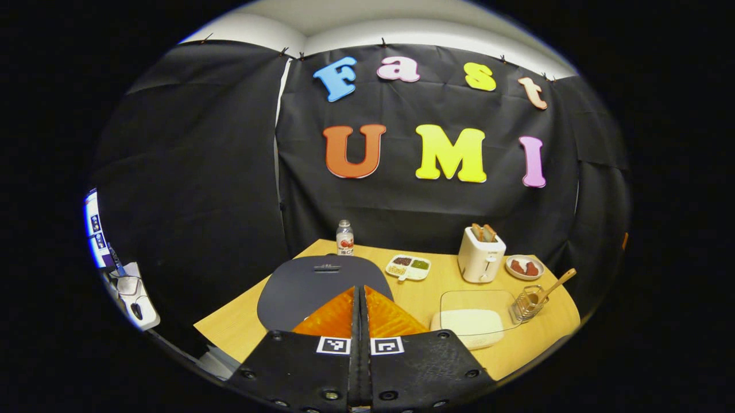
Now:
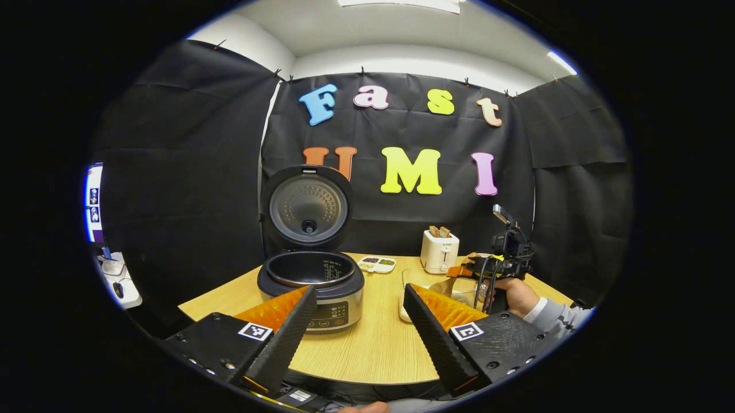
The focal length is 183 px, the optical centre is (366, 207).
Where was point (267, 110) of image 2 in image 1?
[278, 90]
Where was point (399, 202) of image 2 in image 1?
[437, 191]
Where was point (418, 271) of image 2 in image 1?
[454, 276]
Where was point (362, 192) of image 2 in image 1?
[393, 177]
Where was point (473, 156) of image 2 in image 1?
[521, 140]
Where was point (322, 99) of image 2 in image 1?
[340, 73]
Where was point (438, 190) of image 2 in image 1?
[483, 178]
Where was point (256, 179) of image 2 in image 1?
[272, 165]
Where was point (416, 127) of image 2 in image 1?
[455, 103]
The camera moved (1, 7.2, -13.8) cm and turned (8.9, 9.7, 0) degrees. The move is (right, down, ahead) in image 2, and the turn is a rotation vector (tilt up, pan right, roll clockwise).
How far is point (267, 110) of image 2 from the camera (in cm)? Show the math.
In image 1: (278, 90)
Lens distortion: too large to triangulate
Estimated depth ≈ 92.8 cm
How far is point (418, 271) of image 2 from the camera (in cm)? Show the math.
In image 1: (454, 276)
Lens distortion: too large to triangulate
Estimated depth ≈ 66.5 cm
